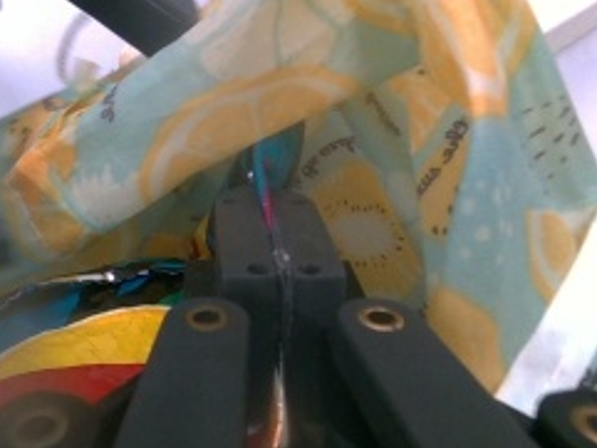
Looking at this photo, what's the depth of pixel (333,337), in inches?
3 inches
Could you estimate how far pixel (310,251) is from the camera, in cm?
9 centimetres
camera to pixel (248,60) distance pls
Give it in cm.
11 centimetres
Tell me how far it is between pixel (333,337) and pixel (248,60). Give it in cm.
6 centimetres
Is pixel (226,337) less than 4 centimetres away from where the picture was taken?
Nope
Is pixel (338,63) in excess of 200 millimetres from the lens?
Nope
